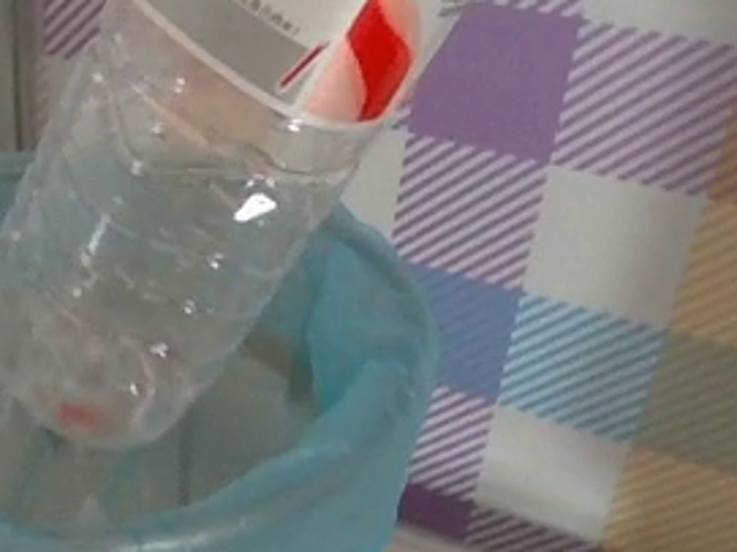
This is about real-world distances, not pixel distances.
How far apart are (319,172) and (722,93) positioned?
0.436 meters

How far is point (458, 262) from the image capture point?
70.0cm

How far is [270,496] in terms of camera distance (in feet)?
1.046

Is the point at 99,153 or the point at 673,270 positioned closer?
the point at 99,153

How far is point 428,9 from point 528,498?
0.601m

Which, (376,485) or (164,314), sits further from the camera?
(376,485)

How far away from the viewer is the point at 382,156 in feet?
2.247

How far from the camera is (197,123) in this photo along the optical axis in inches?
8.47

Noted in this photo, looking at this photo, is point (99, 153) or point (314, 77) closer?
point (314, 77)

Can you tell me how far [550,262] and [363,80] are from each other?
486mm

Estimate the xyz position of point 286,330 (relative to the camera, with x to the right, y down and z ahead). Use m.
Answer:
(-0.039, 0.026, 0.506)

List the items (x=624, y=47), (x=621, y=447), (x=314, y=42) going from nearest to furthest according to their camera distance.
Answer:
(x=314, y=42) < (x=624, y=47) < (x=621, y=447)

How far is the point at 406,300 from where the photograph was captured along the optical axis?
0.422 m

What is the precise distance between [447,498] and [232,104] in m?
0.611

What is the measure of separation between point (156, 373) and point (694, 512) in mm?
550

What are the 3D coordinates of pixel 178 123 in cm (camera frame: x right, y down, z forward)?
(-3.9, -3.1, 21.7)

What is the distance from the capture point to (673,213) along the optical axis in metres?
0.643

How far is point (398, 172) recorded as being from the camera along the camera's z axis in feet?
2.248

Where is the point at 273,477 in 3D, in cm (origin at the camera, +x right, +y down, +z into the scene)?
(-3.1, 6.4, 33.7)

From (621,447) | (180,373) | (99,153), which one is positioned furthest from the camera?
(621,447)

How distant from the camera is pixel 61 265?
0.798 feet

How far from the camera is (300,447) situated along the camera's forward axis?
34.9 cm

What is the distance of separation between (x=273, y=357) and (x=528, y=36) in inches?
9.74
